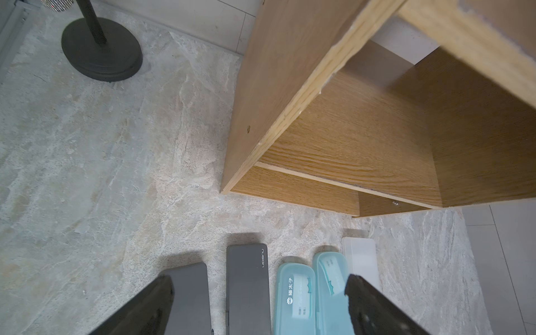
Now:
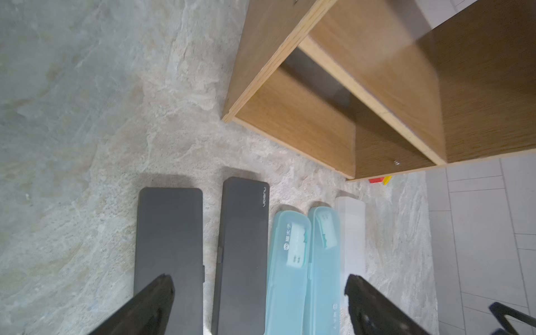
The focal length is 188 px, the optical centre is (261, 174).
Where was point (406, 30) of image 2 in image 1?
[374, 89]
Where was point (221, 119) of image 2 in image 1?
[220, 192]
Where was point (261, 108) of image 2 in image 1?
[254, 175]
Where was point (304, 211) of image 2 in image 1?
[308, 259]
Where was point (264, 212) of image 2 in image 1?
[264, 271]
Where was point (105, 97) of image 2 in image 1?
[129, 202]
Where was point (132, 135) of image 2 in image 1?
[150, 227]
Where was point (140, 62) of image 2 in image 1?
[152, 166]
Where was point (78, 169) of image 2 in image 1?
[114, 263]
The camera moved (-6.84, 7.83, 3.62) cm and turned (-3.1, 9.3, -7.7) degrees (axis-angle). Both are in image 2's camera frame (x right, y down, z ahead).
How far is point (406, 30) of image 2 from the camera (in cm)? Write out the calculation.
In image 1: (374, 89)
Lens distortion: small, but non-square pixels can throw off triangulation
Depth ≈ 27.2 cm
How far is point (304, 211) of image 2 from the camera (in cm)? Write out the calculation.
In image 1: (308, 259)
Lens distortion: small, but non-square pixels can throw off triangulation
Depth ≈ 35.1 cm
